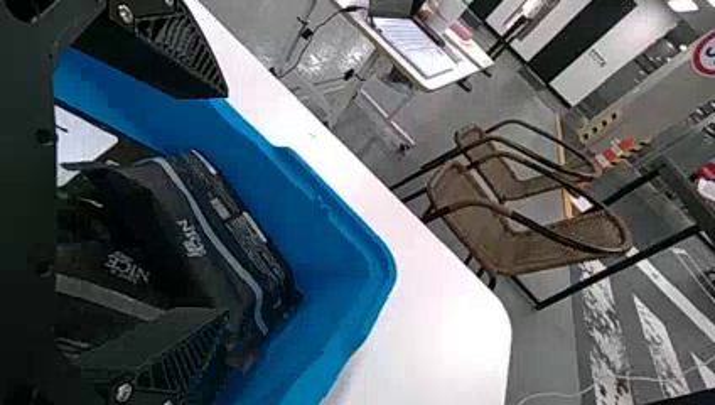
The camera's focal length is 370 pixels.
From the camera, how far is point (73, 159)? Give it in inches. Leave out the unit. 8.3
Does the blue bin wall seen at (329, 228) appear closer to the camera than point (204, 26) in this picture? yes
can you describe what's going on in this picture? a gripper is reaching into a bin on a white table, with dark fabric-looking items with lettering on them inside. behind it is an indoor space with woven seating, another table with a laptop on it, and a grey floor with white markings.
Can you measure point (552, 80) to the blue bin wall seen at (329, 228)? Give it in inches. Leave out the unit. 384.2
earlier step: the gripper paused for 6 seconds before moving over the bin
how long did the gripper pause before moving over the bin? 6 seconds
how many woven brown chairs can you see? there are two woven brown chairs.
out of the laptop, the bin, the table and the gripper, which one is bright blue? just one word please bin
